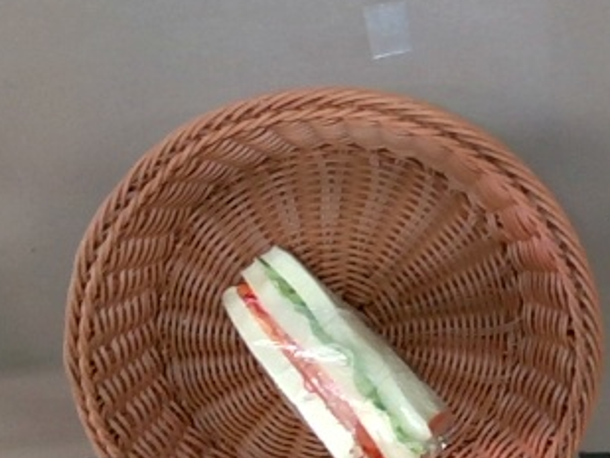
Which is farther out, the spot at pixel column 439, row 279 or the spot at pixel column 344, row 451? Answer in a sentence.

Of the spot at pixel column 439, row 279 and the spot at pixel column 344, row 451, the one sitting further away is the spot at pixel column 439, row 279.

Depth reading at the spot at pixel column 344, row 328? Answer in a sentence.

From where the picture was taken, the spot at pixel column 344, row 328 is about 0.406 m away.

Estimate how far the spot at pixel column 145, row 10 lies from the spot at pixel column 22, row 354 in the physical scene. Answer in a sentence.

The distance from the spot at pixel column 22, row 354 to the spot at pixel column 145, row 10 is 0.230 m.

What distance is the spot at pixel column 360, row 305 from the camera at? Answer in a sentence.

From the lens, the spot at pixel column 360, row 305 is about 0.462 m away.

Between the spot at pixel column 360, row 305 and the spot at pixel column 344, row 328, what's the distance? Answer in a sentence.

In the real scene, the spot at pixel column 360, row 305 and the spot at pixel column 344, row 328 are separated by 0.058 m, point to point.

i need the depth for the spot at pixel column 22, row 354
Answer in a sentence.

Looking through the camera, the spot at pixel column 22, row 354 is about 0.512 m away.

Tell me how far into the scene the spot at pixel column 433, row 174 sits, measured from the camera. Answer in a sentence.

The photo places the spot at pixel column 433, row 174 at a depth of 0.441 m.

